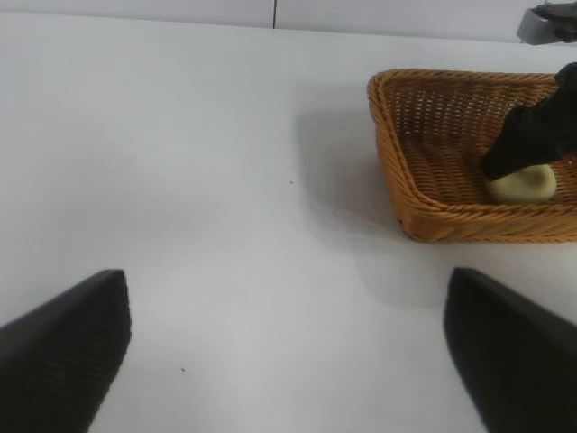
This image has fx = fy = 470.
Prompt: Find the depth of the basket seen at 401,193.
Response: 38.8 cm

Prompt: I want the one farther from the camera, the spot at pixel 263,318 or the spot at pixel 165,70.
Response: The spot at pixel 165,70

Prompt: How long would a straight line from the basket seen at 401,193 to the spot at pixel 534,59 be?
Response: 46.3 cm

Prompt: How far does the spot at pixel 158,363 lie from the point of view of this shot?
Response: 35.1 cm

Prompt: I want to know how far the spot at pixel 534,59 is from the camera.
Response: 70.2 cm

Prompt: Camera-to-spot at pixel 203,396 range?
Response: 33.8 cm

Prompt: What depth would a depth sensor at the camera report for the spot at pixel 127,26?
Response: 65.0 cm

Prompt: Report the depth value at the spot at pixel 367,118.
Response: 57.5 cm

